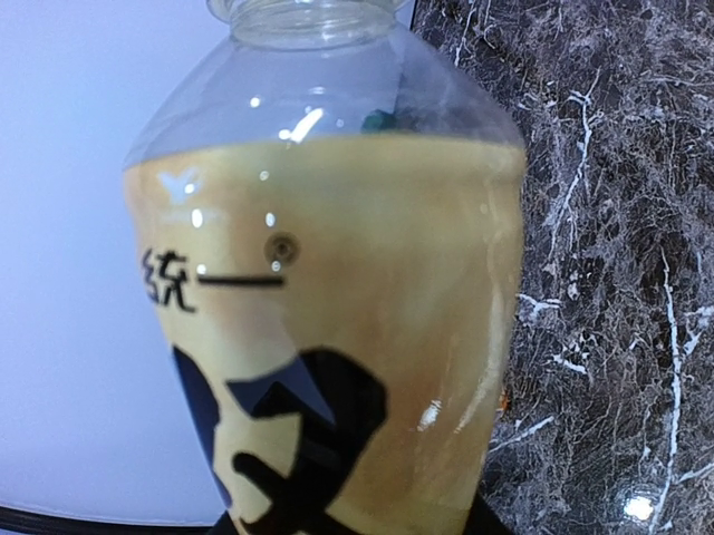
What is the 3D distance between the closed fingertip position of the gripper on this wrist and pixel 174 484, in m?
0.605

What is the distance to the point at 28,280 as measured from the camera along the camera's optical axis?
407mm

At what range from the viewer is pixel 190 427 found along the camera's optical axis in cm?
54.0

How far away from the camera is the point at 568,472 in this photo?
0.920 ft

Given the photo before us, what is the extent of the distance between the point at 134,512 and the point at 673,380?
0.753 meters

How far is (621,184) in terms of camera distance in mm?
297

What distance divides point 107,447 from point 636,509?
26.51 inches

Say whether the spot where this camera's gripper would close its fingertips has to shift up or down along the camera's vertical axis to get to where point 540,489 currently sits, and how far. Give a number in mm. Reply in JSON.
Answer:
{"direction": "down", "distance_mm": 161}

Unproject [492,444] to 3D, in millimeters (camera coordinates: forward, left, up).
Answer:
(361, -155, -188)

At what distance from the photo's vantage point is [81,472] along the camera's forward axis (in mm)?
445

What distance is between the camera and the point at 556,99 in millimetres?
374

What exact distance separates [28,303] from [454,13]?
83.4 centimetres

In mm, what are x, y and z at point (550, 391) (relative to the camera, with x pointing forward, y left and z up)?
(322, -196, -119)

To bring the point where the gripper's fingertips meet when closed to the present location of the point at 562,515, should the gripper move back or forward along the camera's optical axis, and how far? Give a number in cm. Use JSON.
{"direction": "back", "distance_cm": 3.7}

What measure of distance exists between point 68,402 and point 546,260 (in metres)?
0.659

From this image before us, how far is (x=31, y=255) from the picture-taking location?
40.8cm

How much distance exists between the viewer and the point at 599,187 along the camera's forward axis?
0.318 m

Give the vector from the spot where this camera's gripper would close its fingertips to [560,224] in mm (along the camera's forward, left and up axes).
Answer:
(260, -217, 99)

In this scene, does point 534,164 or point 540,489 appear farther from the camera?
point 534,164

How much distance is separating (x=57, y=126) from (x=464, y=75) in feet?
2.001

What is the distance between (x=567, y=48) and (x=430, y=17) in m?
0.360

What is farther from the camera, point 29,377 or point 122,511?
point 122,511

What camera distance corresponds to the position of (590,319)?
304 millimetres

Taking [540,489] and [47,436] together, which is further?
[47,436]

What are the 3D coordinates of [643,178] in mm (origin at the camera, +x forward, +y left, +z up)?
(277, -276, 84)

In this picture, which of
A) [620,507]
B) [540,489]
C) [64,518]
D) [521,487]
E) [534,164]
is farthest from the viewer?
[64,518]

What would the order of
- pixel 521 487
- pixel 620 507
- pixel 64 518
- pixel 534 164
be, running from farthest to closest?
pixel 64 518 > pixel 534 164 > pixel 620 507 > pixel 521 487
